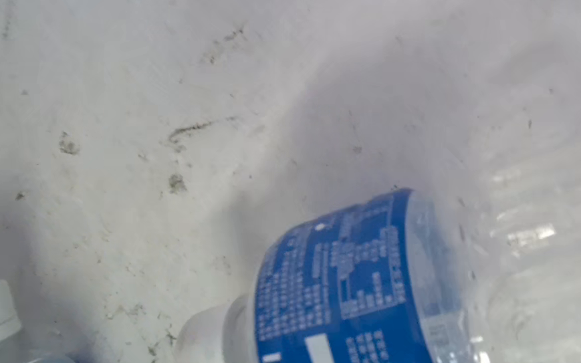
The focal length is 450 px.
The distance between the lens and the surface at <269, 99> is 0.18 metres.
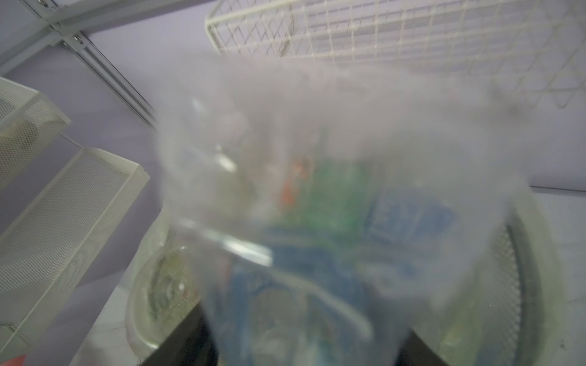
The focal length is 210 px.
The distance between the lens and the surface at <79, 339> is 0.48 metres.
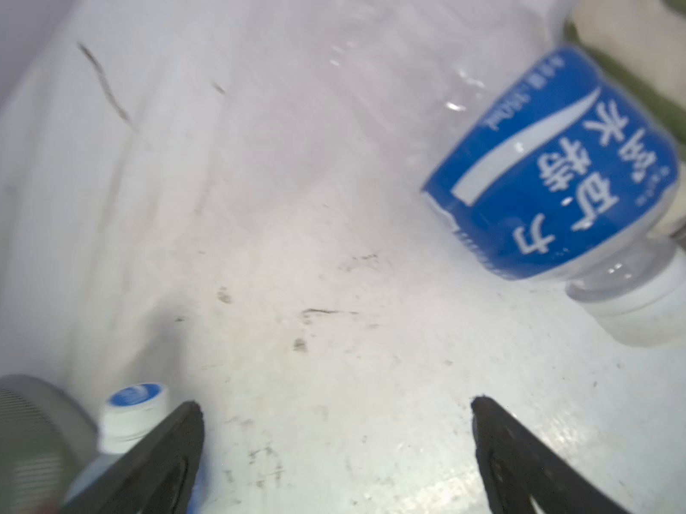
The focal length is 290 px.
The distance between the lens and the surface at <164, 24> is 0.18 metres.
